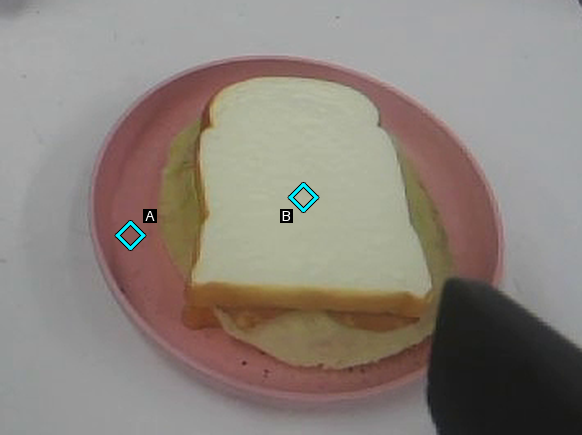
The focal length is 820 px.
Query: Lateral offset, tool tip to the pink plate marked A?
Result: Left by 29 mm
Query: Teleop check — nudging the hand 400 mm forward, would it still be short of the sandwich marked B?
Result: Nope
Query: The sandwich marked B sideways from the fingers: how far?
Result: Right by 57 mm
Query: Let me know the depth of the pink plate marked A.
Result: 427 mm
